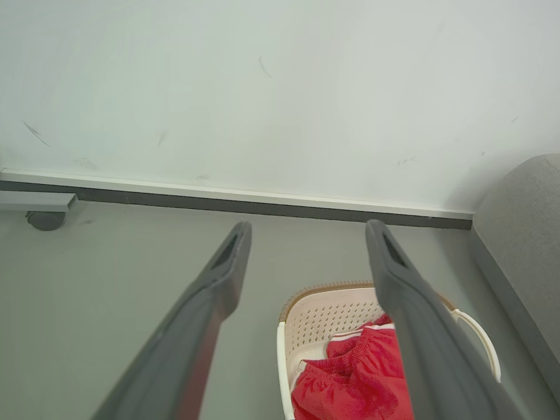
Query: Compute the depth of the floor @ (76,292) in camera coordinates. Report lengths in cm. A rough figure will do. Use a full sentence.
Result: In this image, the depth of the floor @ (76,292) is roughly 56 centimetres.
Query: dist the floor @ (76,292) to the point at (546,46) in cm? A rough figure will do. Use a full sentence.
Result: The distance of the floor @ (76,292) from the point at (546,46) is about 107 centimetres.
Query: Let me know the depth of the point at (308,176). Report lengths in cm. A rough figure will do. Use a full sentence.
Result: The z-distance from the camera to the point at (308,176) is 72 centimetres.
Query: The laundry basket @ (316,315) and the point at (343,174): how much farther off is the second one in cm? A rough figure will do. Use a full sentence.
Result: The extra depth of the point at (343,174) over the laundry basket @ (316,315) is 24 centimetres.
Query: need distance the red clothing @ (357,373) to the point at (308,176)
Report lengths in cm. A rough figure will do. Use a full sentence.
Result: Measured in 3D, the distance from the red clothing @ (357,373) to the point at (308,176) is 46 centimetres.
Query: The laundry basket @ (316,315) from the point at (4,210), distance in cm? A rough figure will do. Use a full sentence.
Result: Between the laundry basket @ (316,315) and the point at (4,210), the distance is 76 centimetres.
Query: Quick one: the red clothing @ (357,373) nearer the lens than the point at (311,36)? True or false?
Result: True.
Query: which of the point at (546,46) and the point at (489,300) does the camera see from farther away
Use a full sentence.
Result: Out of the point at (546,46) and the point at (489,300), the one further from the camera is the point at (489,300).
